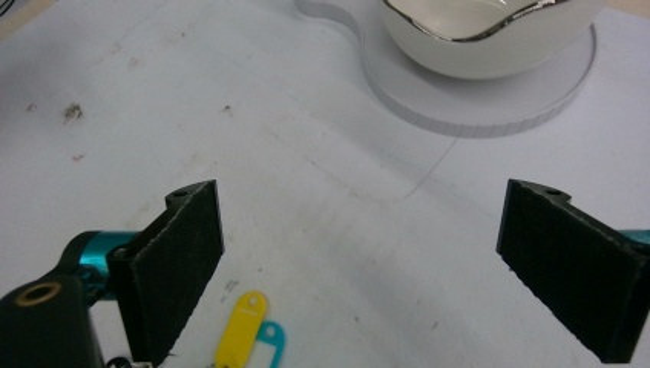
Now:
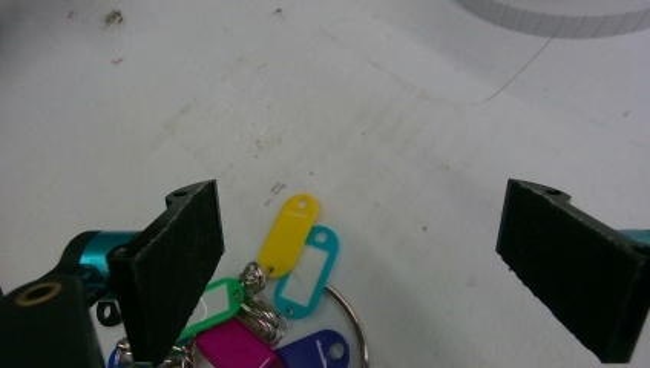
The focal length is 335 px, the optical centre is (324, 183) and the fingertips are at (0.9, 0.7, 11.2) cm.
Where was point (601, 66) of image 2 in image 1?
[495, 164]
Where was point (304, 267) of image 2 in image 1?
[255, 362]
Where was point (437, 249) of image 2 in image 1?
[367, 337]
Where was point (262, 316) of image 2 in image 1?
out of view
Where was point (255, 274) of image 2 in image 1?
out of view
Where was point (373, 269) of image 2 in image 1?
[314, 358]
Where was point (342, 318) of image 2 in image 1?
out of view
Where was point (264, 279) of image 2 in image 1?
out of view
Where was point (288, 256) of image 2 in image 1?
[241, 353]
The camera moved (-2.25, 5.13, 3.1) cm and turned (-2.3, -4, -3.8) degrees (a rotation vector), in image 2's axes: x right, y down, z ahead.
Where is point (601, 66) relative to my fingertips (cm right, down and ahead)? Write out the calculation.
In image 1: (495, 164)
Lens distortion: small
With the camera's turn undone = (495, 164) rotated by (2.3, 4, 3.8) degrees = (527, 162)
Disparity in y = 162 - 66 = 96 px
Pixels from centre = 162 - 183 = -21 px
Depth = (focal length * move down - pixels from centre * move ahead) / disparity = (335 * 5.13 - (-21) * 3.1) / 96 = (1718.55 - (-65.1)) / 96 = 1783.65 / 96 = 18.6 cm
Right of the camera ~ 15.6 cm
Down from the camera ~ -6.6 cm
From the fingertips = (right, down, depth) - fingertips = (15.6, -6.6, 18.6) - (0.9, 0.7, 11.2) = (14.7, -7.3, 7.4) cm
Between the fingers? no
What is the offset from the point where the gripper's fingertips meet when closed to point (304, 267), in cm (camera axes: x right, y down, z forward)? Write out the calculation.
In image 1: (255, 362)
Lens distortion: small
With the camera's turn undone = (255, 362) rotated by (2.3, 4, 3.8) degrees = (269, 339)
Disparity in y = 339 - 267 = 72 px
Pixels from centre = 339 - 183 = 156 px
Depth = (focal length * move down - pixels from centre * move ahead) / disparity = (335 * 5.13 - 156 * 3.1) / 72 = (1718.55 - 483.6) / 72 = 1234.95 / 72 = 17.2 cm
Right of the camera = (x - centre x) * depth / focal length = (304 - 324) * 17.2 / 335 = -1.0 cm
Down from the camera = (y - centre y) * depth / focal length = (267 - 183) * 17.2 / 335 = 4.3 cm
From the fingertips = (right, down, depth) - fingertips = (-1.0, 4.3, 17.2) - (0.9, 0.7, 11.2) = (-1.9, 3.6, 6.0) cm
Between the fingers? no
